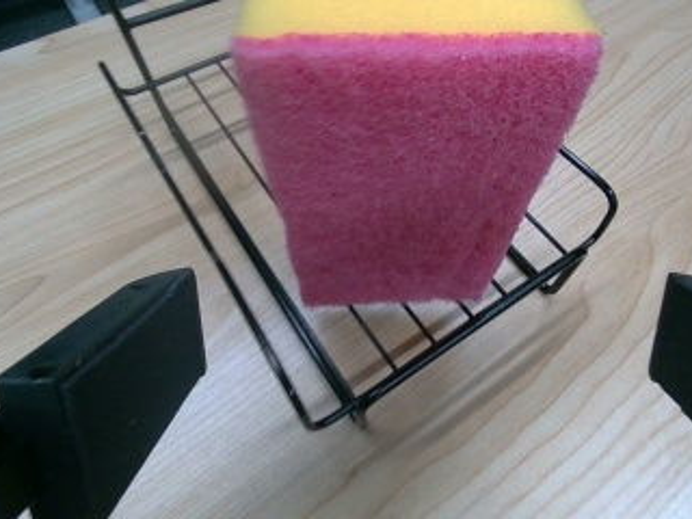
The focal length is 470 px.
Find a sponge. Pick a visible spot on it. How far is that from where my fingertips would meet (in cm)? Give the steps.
Where the fingertips would meet: at (418, 291), depth ≈ 11.4 cm
Sponge: at (414, 96), depth ≈ 9.1 cm
Forward = object depth − fingertip depth = 9.1 − 11.4 = -2.3 cm
Right of the fingertips ≈ -0.3 cm
Down from the fingertips ≈ -3.9 cm
Straight-line distance = √(forward² + right² + down²) = √((-2.3)² + (-0.3)² + (-3.9)²) = 4.5 cm
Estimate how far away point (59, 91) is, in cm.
27.9
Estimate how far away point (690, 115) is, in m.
0.29
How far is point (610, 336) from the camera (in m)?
0.21
